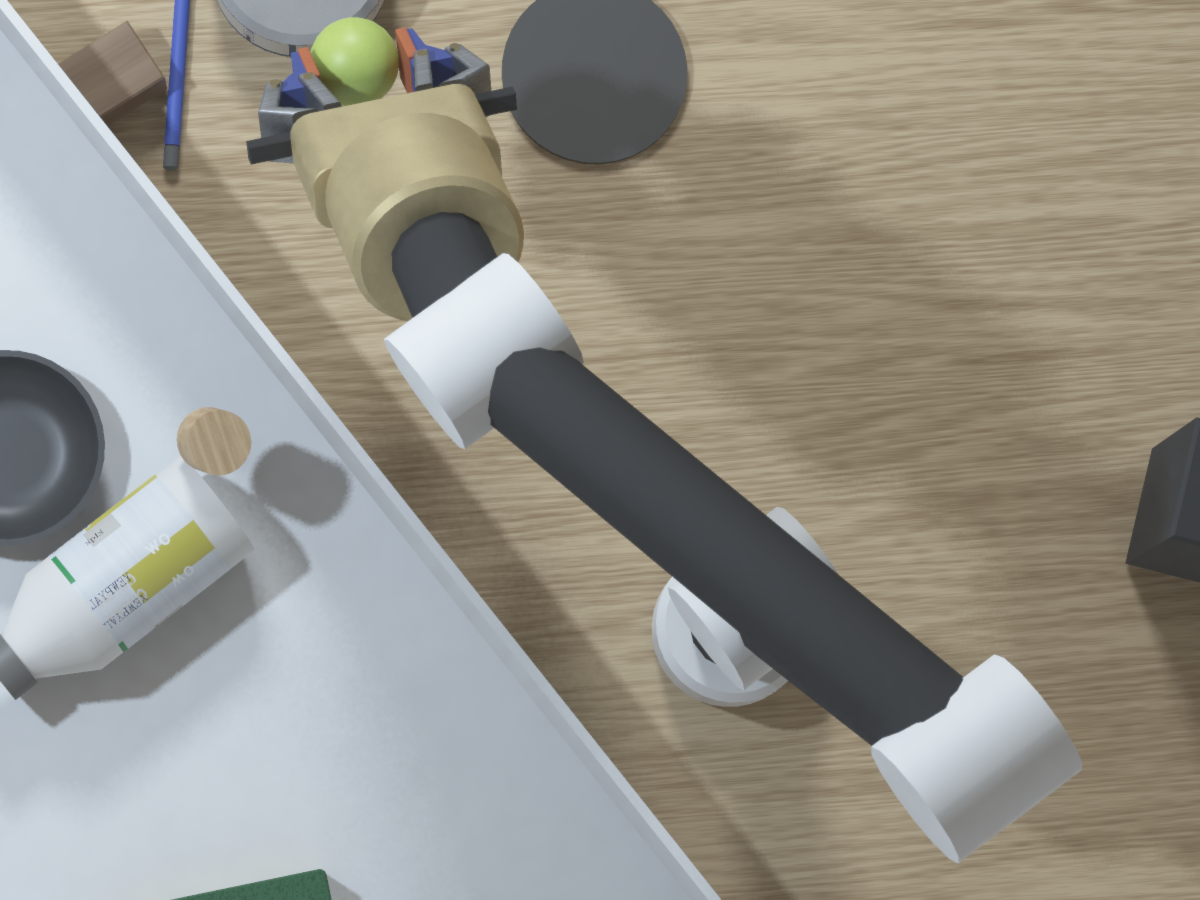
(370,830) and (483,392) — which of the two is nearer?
(483,392)

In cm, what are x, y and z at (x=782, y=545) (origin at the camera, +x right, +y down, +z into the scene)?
(7.1, 3.7, 164.4)

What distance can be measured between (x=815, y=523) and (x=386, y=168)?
346mm

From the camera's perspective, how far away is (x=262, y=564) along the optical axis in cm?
197.6

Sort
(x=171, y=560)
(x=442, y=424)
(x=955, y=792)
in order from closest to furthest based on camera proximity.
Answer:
(x=955, y=792) < (x=442, y=424) < (x=171, y=560)

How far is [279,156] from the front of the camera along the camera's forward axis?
182.8 centimetres

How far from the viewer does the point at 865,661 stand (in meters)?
1.619

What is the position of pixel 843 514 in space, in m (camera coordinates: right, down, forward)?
(0.115, 0.031, 2.000)

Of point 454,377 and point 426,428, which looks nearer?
point 454,377

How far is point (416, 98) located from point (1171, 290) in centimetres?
41.4

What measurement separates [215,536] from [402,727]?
0.429 ft

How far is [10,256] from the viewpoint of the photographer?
6.523 ft

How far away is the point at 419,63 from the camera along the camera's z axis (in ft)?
6.058

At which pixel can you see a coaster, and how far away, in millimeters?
[595, 77], 2017 millimeters

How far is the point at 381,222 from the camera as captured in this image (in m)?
1.744

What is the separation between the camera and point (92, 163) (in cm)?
199.7

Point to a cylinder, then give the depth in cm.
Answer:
(214, 441), 191.0 cm

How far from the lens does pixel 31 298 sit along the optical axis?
1.986 metres

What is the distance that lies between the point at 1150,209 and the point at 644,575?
30.2cm
